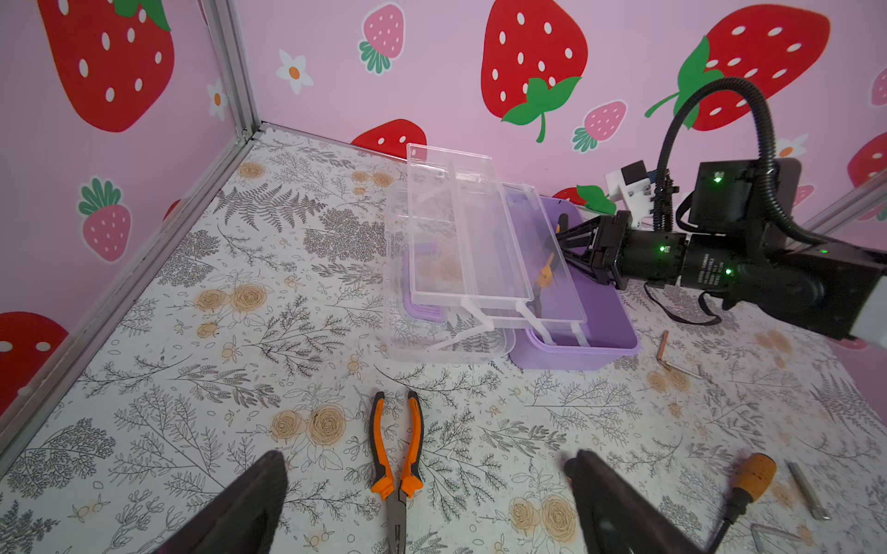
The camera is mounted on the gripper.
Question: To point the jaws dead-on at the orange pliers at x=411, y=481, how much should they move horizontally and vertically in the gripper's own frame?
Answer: 16 mm to the left; 202 mm down

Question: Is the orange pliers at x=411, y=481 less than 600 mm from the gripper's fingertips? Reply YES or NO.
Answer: YES

